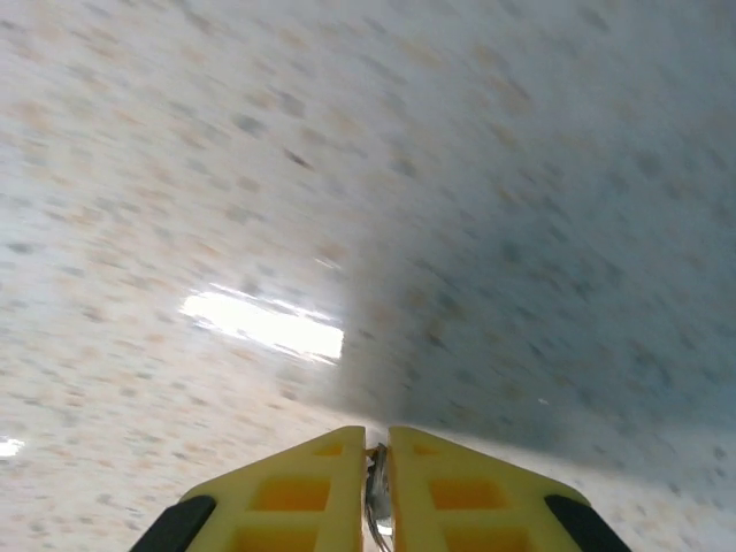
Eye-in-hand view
How far is the key located at (376, 506) from my fingertips? Give it in cm. 2.2 cm
